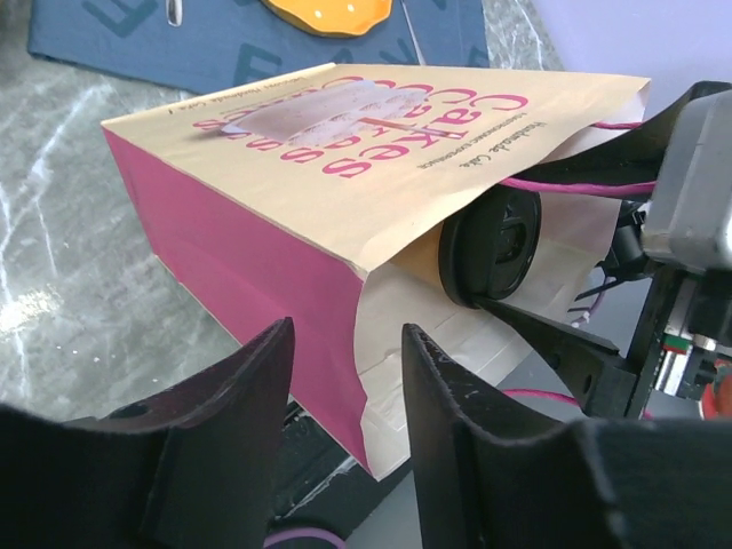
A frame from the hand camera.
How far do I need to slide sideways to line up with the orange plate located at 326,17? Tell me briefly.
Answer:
Best guess: 0.041 m to the left.
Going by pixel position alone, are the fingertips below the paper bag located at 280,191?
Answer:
Yes.
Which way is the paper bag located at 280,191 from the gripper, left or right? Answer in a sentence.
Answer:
I'm going with left.
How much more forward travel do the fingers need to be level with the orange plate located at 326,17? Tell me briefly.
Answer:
0.435 m or so.
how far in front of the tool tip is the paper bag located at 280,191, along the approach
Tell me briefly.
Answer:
Something like 0.047 m.
